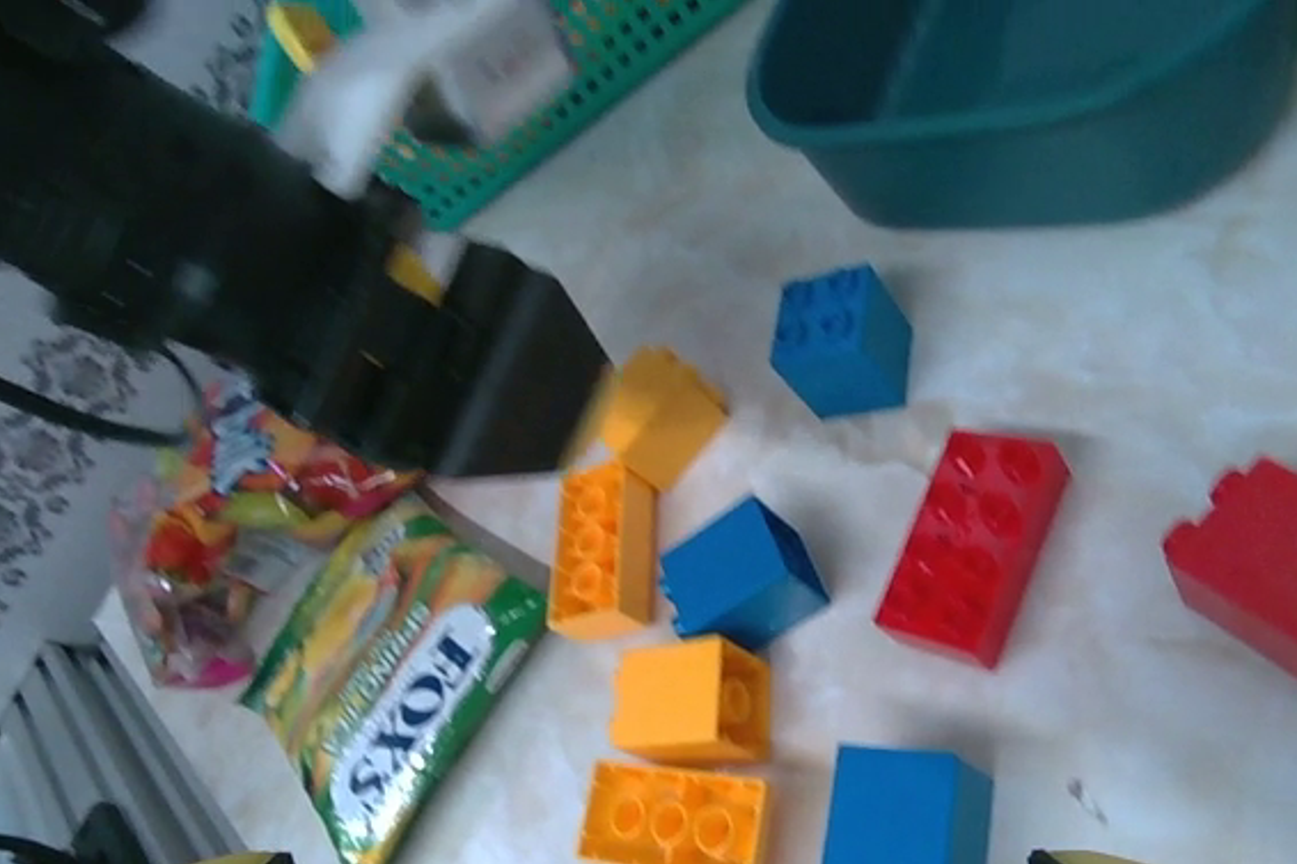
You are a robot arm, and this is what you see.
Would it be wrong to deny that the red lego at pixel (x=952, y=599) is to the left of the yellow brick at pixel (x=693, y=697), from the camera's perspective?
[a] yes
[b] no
b
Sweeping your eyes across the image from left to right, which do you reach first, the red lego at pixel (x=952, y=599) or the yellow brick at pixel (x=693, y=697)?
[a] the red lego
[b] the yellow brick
b
